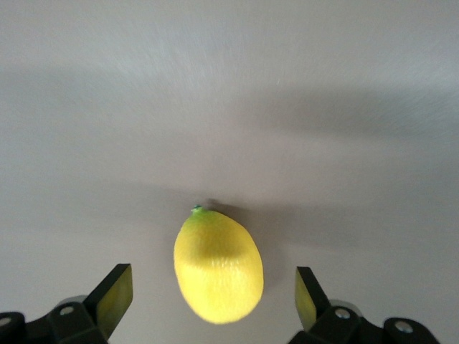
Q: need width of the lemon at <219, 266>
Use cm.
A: 6.0 cm
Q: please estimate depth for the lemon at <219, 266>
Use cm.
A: 17.7 cm
